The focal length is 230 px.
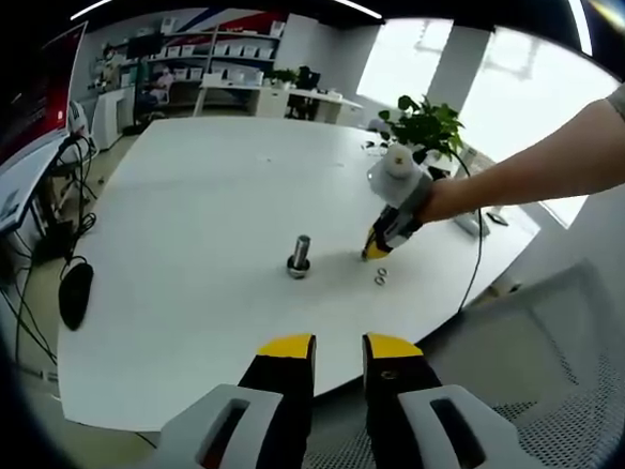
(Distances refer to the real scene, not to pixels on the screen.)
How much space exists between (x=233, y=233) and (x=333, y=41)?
6717mm

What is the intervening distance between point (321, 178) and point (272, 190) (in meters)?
0.173

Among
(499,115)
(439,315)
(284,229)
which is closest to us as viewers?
(439,315)

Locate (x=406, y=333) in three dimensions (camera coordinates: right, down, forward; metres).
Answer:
(0.140, 0.152, 0.302)

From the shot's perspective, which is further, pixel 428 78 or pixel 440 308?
pixel 428 78

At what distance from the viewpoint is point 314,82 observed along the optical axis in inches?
147.27

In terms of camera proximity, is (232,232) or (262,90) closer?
(232,232)

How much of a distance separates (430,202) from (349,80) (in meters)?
5.773

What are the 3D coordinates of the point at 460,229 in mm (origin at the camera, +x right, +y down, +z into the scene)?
(472, -15, 615)

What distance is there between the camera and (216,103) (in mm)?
4633

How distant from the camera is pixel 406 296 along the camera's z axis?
0.363 meters

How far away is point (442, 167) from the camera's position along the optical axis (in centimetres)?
107.4

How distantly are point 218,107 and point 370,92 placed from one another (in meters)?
3.637

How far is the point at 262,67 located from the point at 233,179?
6.074 metres

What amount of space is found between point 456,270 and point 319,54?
6.545m

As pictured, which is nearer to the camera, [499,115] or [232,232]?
[232,232]

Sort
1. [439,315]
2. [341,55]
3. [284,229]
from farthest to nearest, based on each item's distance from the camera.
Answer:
[341,55] → [284,229] → [439,315]

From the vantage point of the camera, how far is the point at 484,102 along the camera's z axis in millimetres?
2081

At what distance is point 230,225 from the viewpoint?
409mm

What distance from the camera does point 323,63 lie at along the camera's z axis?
493.0 cm

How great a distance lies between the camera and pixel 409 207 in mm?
290

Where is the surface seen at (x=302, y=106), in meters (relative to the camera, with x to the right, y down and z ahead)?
(-0.228, -2.314, 3.657)

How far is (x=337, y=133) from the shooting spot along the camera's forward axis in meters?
1.133
